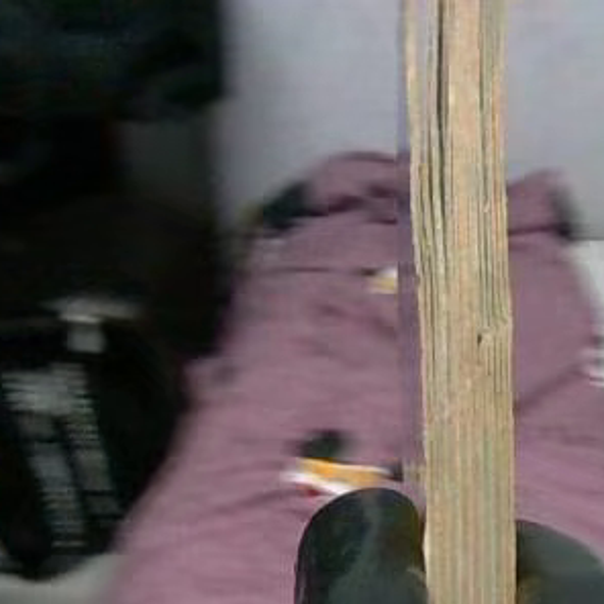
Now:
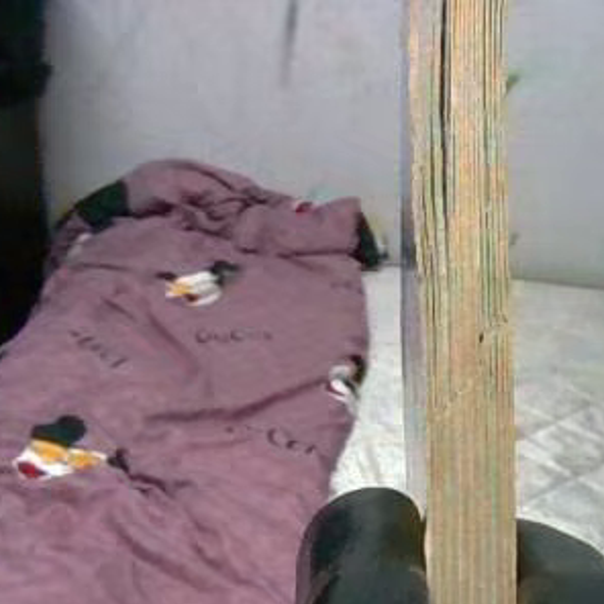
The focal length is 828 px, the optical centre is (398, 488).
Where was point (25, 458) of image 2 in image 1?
[303, 479]
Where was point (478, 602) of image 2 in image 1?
moved
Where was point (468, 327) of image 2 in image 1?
moved
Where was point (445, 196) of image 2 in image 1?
moved
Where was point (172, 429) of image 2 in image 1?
hidden
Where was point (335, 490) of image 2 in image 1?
out of view
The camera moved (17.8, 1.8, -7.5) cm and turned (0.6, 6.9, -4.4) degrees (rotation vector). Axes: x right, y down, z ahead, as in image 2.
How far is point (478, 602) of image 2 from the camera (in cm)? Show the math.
Same point in image 1: it moved, so can't triangulate
Depth ~ 7.2 cm
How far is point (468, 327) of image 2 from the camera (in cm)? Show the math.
Same point in image 1: it moved, so can't triangulate
Depth ~ 7.7 cm
